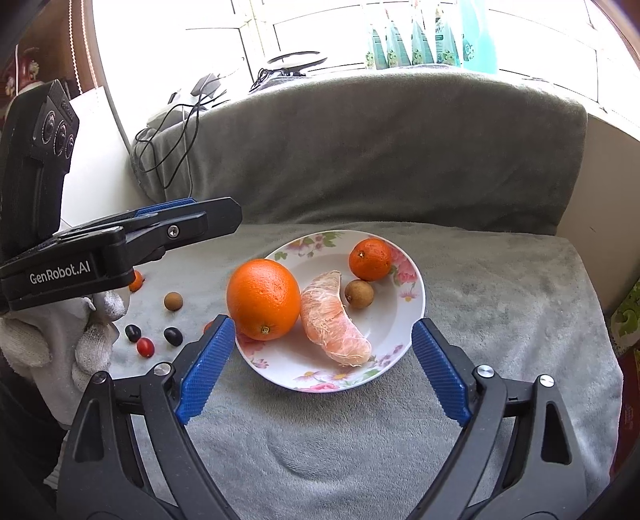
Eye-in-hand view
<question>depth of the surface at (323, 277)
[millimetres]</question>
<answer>Roughly 241 mm.</answer>
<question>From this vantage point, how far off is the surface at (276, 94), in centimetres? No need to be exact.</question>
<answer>The surface at (276, 94) sits about 26 cm away.</answer>
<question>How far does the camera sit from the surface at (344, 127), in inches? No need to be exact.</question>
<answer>About 11 in.</answer>
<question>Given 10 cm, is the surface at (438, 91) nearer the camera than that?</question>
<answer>Nope</answer>
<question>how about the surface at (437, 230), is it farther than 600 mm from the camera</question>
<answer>Nope</answer>
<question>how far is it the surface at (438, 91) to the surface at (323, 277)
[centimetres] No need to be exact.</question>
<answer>Straight line: 24 cm.</answer>
